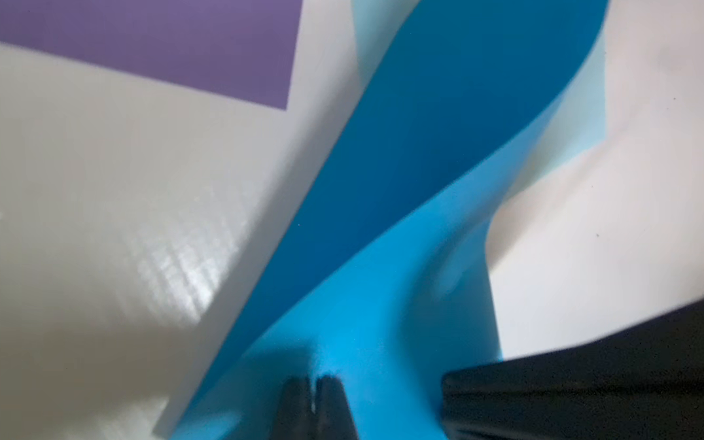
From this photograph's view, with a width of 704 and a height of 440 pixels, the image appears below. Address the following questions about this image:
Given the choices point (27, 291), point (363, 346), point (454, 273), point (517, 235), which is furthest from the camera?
point (517, 235)

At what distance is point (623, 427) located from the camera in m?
0.098

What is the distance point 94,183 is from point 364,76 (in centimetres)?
6.0

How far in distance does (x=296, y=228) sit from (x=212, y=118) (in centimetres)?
3.0

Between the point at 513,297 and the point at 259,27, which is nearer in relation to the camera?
the point at 259,27

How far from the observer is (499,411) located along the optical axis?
0.370 ft

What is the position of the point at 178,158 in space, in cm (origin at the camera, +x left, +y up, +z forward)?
(3.1, 1.0, 7.4)

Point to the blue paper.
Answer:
(434, 115)

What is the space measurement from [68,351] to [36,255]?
16mm

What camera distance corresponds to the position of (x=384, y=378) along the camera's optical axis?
0.120 metres

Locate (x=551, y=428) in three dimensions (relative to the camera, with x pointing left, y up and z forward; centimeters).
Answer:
(-4.2, -4.0, 10.4)

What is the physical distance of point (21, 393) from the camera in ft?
0.220

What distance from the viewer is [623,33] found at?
0.671 feet

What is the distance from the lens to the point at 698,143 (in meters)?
0.331

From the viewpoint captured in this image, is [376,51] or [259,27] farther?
[376,51]

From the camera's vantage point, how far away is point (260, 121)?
83mm

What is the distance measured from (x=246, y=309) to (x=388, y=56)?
0.062 m

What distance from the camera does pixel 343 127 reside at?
0.098 metres
